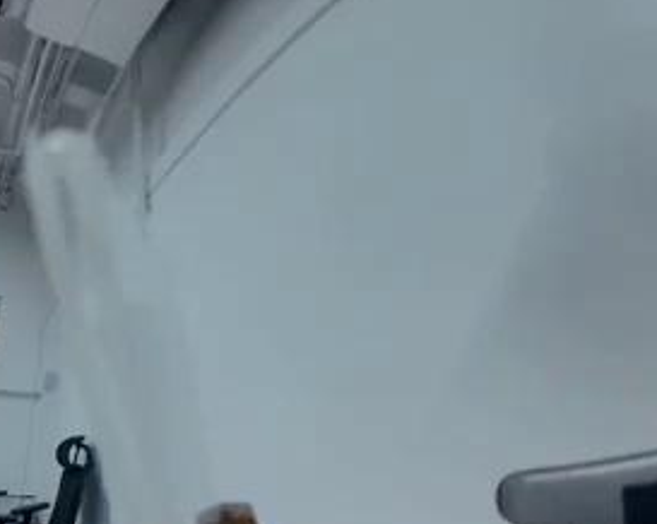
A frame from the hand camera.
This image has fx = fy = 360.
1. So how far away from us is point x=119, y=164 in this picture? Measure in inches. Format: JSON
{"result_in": 70.4}
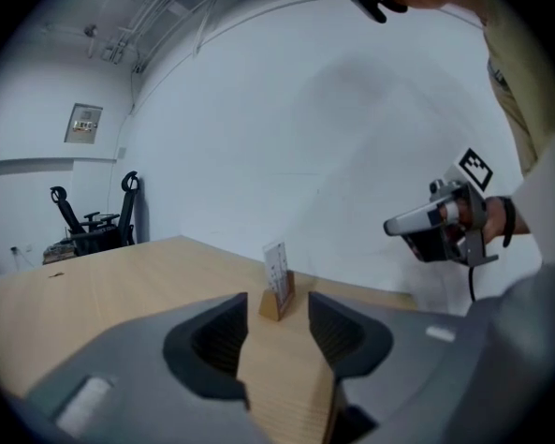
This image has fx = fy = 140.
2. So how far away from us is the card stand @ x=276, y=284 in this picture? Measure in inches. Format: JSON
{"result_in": 10.1}
